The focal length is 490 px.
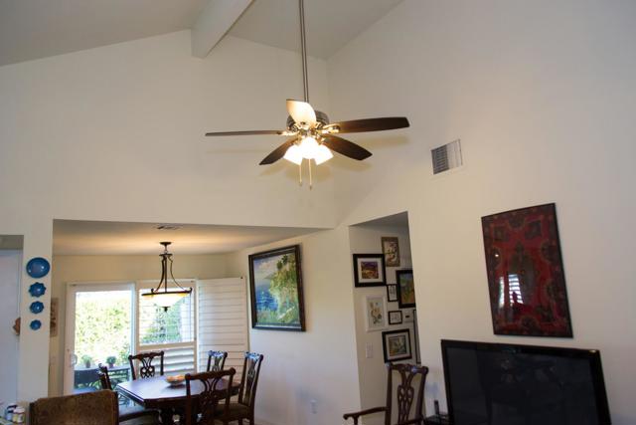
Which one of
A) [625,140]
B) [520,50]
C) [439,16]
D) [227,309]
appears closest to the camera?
[625,140]

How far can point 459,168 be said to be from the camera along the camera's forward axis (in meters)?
3.88

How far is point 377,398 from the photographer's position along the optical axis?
4914 millimetres

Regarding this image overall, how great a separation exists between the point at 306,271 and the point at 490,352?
9.01 ft

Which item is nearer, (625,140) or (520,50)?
(625,140)

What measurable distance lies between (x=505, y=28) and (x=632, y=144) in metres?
1.29

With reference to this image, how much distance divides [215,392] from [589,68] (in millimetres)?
3933

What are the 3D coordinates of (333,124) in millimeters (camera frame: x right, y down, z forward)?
(95, -539, 3023)

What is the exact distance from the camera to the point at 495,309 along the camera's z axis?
11.6ft

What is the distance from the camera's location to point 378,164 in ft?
15.7

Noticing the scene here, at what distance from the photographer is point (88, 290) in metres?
6.56

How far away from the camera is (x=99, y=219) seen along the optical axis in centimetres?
409

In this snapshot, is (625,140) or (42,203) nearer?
(625,140)

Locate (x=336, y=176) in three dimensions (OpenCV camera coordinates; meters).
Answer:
(0.20, -0.39, 5.38)

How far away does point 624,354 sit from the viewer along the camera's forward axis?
109 inches

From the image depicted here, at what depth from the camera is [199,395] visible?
4457mm

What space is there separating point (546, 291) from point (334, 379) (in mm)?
2669

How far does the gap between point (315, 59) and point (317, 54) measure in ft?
0.27

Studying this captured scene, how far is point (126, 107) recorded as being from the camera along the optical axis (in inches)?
171

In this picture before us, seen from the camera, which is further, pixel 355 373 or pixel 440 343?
pixel 355 373

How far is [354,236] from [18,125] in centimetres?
318

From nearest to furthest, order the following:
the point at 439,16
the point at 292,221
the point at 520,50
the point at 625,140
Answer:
the point at 625,140
the point at 520,50
the point at 439,16
the point at 292,221

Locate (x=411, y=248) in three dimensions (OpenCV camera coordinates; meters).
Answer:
(0.83, 0.32, 4.36)
